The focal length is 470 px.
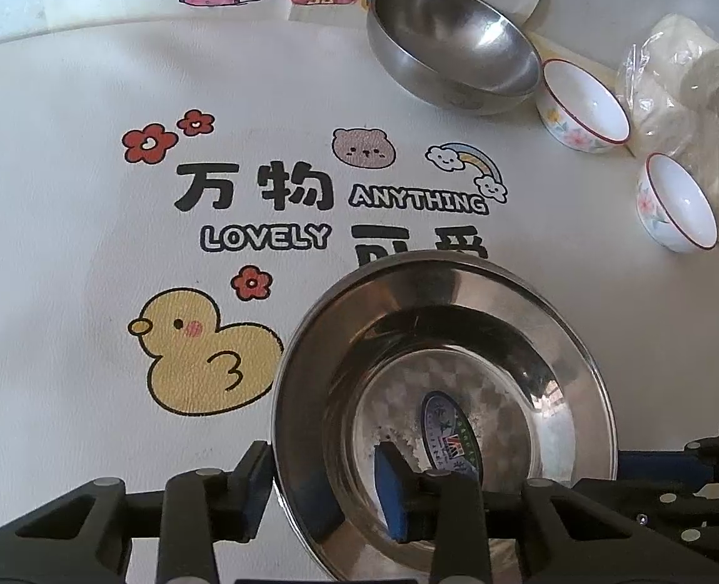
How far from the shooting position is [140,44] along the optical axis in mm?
273

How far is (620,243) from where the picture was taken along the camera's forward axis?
0.32 meters

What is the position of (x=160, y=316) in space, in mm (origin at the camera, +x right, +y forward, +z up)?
(-94, 209, -10)

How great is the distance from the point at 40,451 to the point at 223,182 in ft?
0.55

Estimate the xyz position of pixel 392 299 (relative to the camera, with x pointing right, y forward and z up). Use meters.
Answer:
(0.014, 0.193, -0.003)

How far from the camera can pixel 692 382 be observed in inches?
11.36

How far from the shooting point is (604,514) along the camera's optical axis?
0.258 feet

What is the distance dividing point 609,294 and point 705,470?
15.6 cm

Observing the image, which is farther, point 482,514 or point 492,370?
point 492,370

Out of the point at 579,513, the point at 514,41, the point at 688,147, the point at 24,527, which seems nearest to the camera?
the point at 24,527

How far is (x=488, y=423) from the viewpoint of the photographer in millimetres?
198

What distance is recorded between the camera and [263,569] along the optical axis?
0.576 ft

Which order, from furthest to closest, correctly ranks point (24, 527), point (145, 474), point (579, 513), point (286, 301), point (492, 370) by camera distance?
point (286, 301) > point (492, 370) > point (145, 474) > point (579, 513) > point (24, 527)

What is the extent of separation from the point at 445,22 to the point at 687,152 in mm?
255

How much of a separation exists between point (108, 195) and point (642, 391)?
0.35m

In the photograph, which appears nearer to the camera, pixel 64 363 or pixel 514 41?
pixel 64 363

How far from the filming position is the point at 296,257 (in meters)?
0.24

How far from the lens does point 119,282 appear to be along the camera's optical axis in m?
0.21

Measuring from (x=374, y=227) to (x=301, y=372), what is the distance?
0.378ft

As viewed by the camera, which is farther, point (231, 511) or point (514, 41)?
point (514, 41)

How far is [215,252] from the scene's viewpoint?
0.751 feet

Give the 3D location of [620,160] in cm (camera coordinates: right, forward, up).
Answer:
(23.6, 36.3, 12.3)

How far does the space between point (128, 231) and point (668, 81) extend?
416 mm
